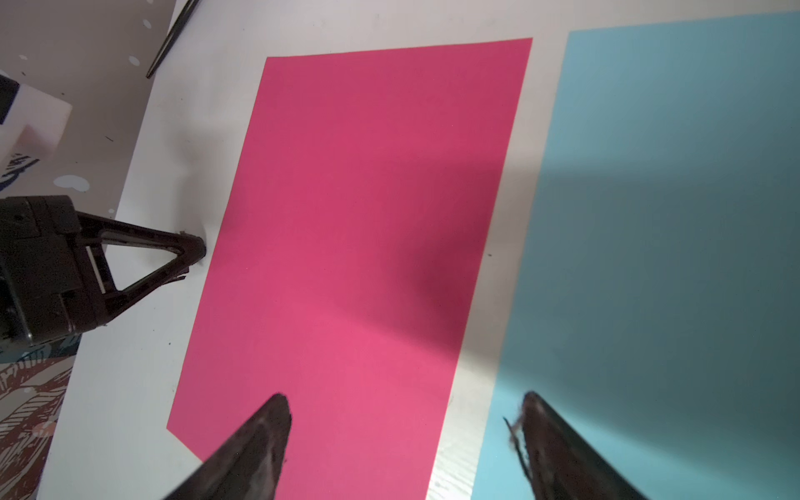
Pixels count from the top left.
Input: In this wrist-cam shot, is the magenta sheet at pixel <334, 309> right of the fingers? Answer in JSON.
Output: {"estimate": false}
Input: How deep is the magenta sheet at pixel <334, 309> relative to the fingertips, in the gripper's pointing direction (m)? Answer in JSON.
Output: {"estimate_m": 0.081}
